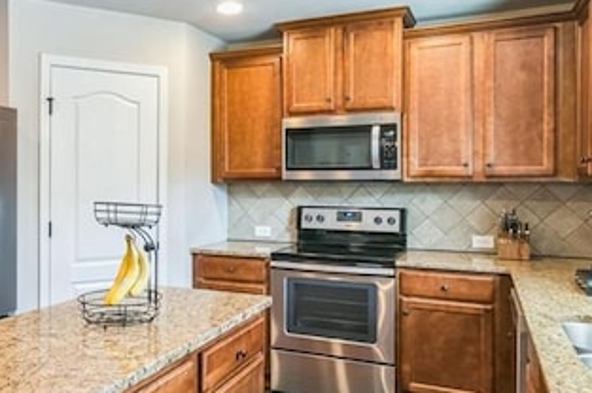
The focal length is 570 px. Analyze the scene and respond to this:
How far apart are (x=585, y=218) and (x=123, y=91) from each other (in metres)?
2.84

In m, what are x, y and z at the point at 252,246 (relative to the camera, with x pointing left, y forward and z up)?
(0.32, 3.94, -0.35)

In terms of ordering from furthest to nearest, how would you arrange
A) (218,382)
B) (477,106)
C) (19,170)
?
1. (477,106)
2. (19,170)
3. (218,382)

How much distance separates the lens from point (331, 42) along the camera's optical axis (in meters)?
3.65

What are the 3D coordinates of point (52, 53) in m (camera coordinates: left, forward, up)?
(1.42, 3.11, 0.83)

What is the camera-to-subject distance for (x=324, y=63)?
3677 millimetres

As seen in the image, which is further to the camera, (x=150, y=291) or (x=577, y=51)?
(x=577, y=51)

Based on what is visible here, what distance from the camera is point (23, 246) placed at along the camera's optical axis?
2994 millimetres

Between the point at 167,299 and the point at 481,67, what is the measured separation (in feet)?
7.83

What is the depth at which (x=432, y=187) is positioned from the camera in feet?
12.8

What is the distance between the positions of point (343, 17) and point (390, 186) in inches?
44.9

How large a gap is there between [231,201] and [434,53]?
1.73 m

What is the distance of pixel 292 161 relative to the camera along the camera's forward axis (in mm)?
3775

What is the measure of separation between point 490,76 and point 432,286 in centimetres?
126

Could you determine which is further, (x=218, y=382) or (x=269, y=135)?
(x=269, y=135)

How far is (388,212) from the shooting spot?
3.93 metres

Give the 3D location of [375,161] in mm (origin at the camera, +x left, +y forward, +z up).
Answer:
(-456, 3588, 214)

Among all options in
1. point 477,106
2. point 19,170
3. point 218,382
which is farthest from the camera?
point 477,106

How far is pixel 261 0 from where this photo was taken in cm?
329

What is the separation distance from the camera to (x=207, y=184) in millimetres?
3975

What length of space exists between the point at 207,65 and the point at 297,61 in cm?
68

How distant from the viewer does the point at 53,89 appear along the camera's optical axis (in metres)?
3.10

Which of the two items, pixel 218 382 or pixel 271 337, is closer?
pixel 218 382
